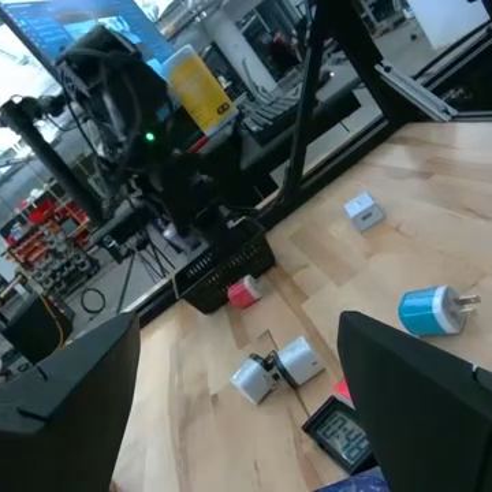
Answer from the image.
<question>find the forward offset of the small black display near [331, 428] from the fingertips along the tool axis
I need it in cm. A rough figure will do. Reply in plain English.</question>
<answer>The axial distance from the jaws to the small black display near [331, 428] is 15 centimeters.</answer>
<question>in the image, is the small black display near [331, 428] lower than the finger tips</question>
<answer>Yes.</answer>
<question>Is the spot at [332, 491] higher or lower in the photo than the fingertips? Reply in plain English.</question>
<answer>In the photo, the spot at [332, 491] appears lower than the fingertips.</answer>
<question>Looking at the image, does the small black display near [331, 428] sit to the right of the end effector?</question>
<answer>Yes.</answer>
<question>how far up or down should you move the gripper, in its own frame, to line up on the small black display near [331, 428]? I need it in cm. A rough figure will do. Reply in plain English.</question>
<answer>Relative to where the jaws point in the wrist view, the small black display near [331, 428] is 16 centimeters down.</answer>
